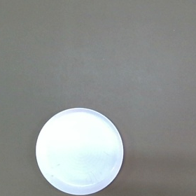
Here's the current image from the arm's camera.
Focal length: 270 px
object width the pale pink plate at column 80, row 151 (cm)	18.7
the pale pink plate at column 80, row 151 depth estimate (cm)	57.9
